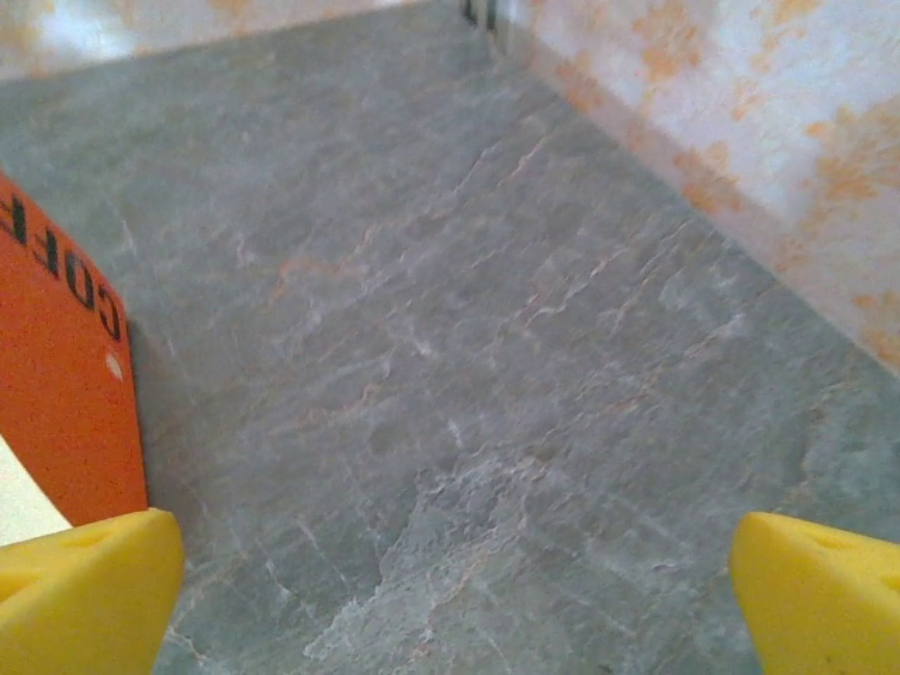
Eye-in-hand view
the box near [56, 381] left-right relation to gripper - left
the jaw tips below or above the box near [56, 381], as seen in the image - below
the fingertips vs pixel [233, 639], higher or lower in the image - higher
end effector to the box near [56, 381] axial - 2.5 in
